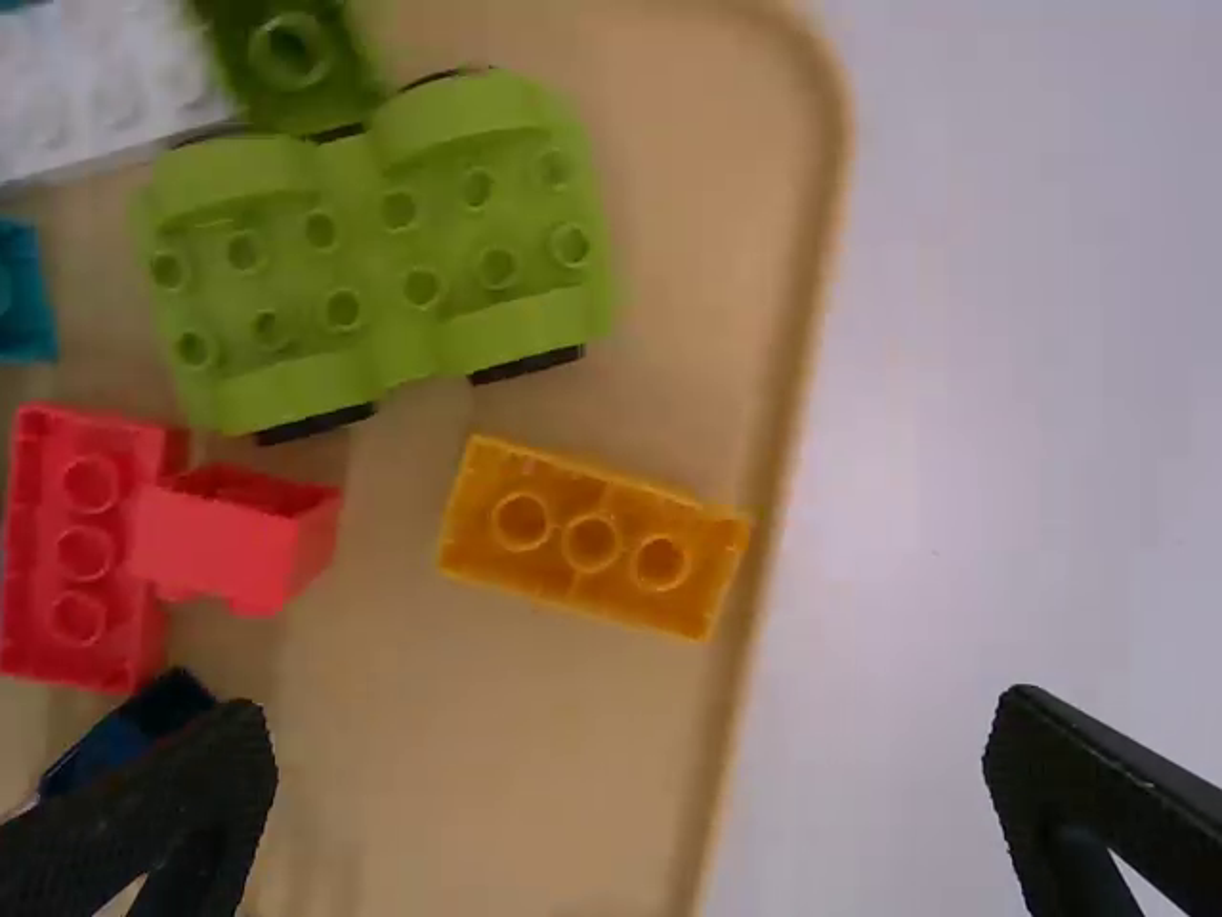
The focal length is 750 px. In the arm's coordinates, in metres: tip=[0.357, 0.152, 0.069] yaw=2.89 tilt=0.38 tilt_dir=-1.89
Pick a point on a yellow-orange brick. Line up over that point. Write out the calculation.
Yellow-orange brick: pixel (590, 545)
Going straight down, the gripper lands at: (620, 588)
Offset right in the image ~ -0.007 m
Offset up in the image ~ 0.011 m
Image right, in the arm's axes = (cos(yaw), sin(yaw)) = (cos(2.89), sin(2.89)) = (-0.969, 0.249)
Image up, in the arm's axes = (-sin(yaw), cos(yaw)) = (-0.249, -0.969)
Move = offset right * image right + offset up * image up = -0.007 * (-0.969, 0.249) + 0.011 * (-0.249, -0.969) = (0.004, -0.012) m
Target = tip + move = (0.357, 0.152) + (0.004, -0.012) = (0.361, 0.140) m
Distance to move = sqrt(0.004**2 + (-0.012)**2) = 0.013 m
Lined up already (within 0.02 m)? 0.013 < 0.02, so yes
